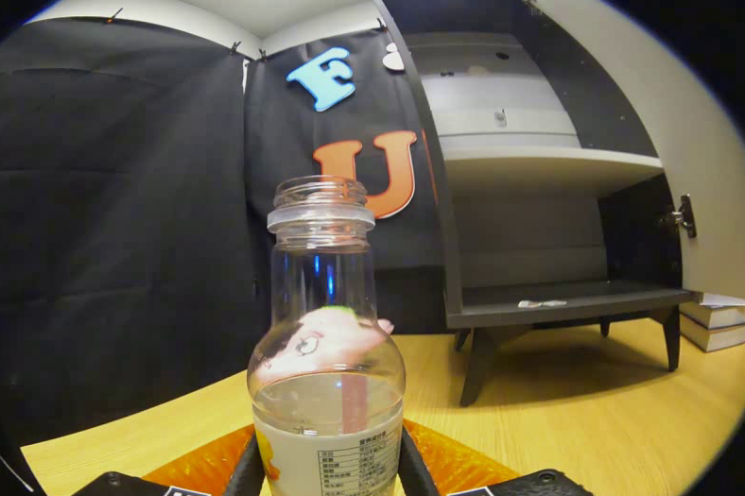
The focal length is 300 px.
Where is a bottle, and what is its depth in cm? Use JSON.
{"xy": [327, 366], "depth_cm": 9.4}
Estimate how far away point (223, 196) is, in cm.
79.7
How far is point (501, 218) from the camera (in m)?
0.464
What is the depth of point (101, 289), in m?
0.572
